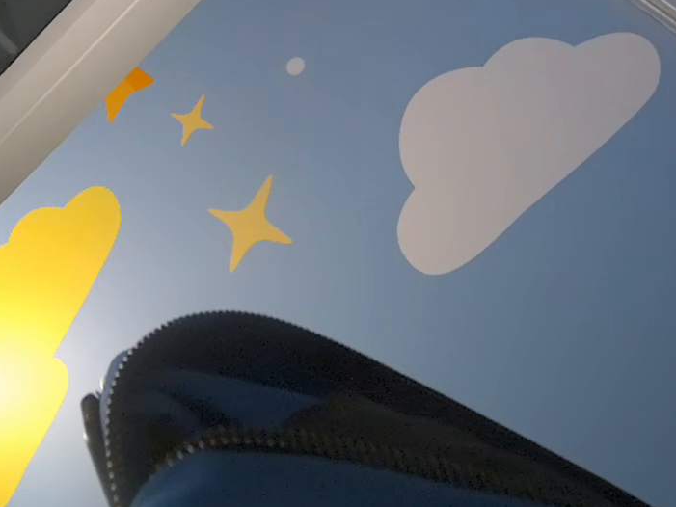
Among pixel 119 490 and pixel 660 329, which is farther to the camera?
pixel 660 329

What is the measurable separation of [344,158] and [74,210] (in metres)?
0.34

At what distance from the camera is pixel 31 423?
2.437 feet

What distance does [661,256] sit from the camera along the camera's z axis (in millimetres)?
763

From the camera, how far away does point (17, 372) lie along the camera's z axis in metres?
0.75

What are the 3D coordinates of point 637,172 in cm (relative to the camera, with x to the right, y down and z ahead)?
(27.4, -8.1, 77.4)

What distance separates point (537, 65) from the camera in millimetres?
791

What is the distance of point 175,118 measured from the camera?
79.2cm

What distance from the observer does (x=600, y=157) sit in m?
0.78

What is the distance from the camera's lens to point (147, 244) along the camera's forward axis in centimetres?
77.1

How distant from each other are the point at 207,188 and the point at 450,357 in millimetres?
309

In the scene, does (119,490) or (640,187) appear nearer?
(119,490)

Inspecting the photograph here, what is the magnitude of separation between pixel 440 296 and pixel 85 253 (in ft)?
1.33

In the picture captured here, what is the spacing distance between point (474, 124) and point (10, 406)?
624 mm

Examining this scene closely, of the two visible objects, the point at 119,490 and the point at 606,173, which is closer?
the point at 119,490

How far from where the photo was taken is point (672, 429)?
74.1cm

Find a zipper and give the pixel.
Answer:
(290, 437)

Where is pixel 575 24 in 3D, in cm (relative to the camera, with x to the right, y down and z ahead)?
(23.3, -23.3, 79.6)
